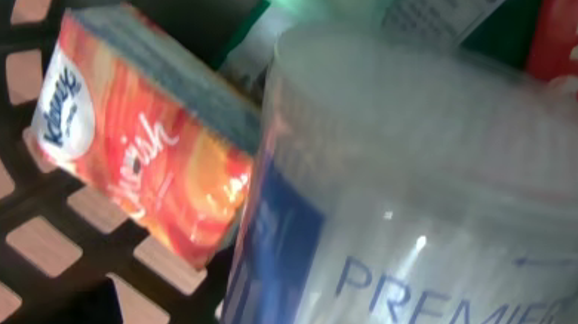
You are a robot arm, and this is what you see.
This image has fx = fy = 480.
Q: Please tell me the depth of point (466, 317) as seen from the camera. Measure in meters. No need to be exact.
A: 0.08
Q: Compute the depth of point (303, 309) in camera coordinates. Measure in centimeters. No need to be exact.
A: 9
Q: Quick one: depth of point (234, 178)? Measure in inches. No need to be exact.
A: 5
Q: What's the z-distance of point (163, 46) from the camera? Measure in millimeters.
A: 152
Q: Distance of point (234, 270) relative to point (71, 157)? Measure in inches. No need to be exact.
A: 3
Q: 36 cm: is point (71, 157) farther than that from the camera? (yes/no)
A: no
